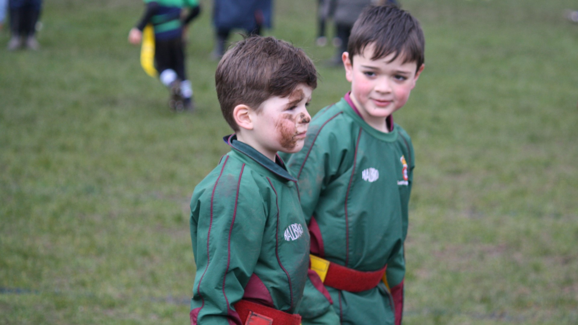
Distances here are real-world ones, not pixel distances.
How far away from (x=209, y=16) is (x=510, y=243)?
20933 millimetres

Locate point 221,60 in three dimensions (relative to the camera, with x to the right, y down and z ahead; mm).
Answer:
(-189, -284, 3389)

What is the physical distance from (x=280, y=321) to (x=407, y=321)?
3.26 metres

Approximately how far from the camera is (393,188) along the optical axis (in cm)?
425

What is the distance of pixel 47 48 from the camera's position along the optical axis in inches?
782

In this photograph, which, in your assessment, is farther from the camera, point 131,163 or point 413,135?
point 413,135

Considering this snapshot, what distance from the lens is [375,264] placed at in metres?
4.21

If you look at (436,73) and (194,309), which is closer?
(194,309)

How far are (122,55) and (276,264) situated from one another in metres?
17.1

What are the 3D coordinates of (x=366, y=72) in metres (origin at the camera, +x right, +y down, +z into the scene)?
(0.27, -0.32, 4.24)

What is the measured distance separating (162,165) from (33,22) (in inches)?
390

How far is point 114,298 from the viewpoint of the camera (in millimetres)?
6547

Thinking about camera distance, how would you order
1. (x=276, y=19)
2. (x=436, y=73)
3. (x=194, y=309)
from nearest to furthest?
(x=194, y=309), (x=436, y=73), (x=276, y=19)

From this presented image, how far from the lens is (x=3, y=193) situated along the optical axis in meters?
8.90

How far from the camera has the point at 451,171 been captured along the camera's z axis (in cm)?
1133

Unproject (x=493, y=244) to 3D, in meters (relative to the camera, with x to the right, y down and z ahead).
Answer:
(1.43, 0.57, 8.47)

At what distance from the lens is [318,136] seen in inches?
161

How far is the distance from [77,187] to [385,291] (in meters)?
5.32

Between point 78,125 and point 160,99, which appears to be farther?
point 160,99

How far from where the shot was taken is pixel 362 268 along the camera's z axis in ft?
13.7

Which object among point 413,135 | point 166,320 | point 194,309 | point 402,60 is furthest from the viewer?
point 413,135

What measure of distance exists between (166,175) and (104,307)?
3930 millimetres

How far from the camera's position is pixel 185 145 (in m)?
11.8
